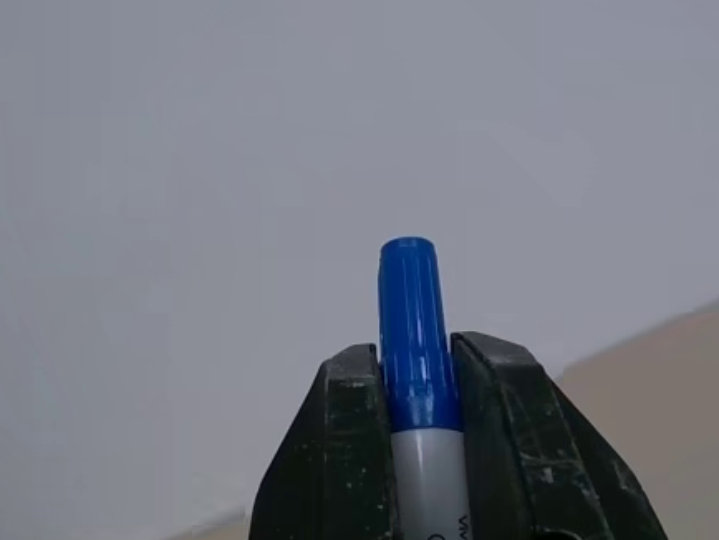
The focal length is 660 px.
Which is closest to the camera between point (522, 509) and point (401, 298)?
point (522, 509)
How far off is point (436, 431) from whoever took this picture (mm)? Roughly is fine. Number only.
84
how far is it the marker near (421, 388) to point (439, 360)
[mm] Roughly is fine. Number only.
6
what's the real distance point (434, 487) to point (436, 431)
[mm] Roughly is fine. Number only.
7
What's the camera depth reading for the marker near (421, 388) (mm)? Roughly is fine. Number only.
88
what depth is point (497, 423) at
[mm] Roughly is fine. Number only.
72
